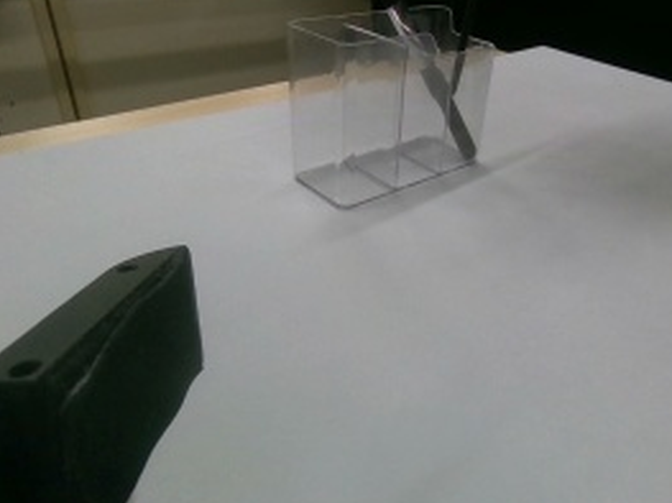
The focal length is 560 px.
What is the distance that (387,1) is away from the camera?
354 mm

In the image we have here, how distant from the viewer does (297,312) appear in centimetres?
26.5

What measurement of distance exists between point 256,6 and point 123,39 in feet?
1.242

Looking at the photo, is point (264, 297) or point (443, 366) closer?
point (443, 366)

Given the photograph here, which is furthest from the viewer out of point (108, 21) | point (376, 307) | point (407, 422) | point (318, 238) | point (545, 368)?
point (108, 21)

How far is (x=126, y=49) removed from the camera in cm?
144.8

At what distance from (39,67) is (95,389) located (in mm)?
1514

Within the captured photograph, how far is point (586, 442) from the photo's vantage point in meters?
0.201

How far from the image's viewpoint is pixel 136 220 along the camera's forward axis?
332mm

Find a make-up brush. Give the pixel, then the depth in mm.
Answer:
(433, 72), 327 mm

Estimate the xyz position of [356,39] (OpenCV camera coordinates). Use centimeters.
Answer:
(1.3, -12.9, 33.3)

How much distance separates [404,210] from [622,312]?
13.9cm

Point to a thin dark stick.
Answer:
(471,3)

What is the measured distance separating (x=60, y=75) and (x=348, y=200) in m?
1.300

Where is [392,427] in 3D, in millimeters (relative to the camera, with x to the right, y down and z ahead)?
(22, 66, 209)

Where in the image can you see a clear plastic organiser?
(364, 118)

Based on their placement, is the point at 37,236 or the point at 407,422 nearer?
the point at 407,422

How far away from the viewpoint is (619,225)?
327 mm

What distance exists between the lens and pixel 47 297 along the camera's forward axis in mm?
275

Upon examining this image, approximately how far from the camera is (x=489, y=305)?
0.878 ft
